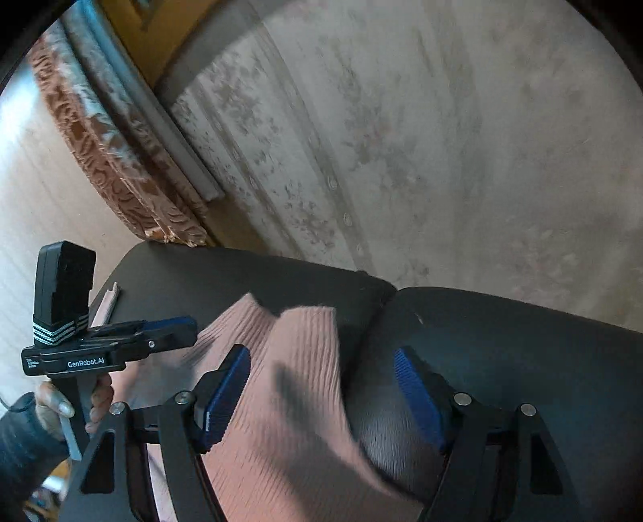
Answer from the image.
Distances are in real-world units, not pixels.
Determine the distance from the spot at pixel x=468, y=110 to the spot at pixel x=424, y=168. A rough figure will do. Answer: 0.08 metres.
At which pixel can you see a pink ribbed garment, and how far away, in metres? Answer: x=297, y=386, 0.14 metres
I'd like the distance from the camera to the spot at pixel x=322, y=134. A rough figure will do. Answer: 0.25 metres.
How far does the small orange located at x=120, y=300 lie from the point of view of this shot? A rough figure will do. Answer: No small orange visible.
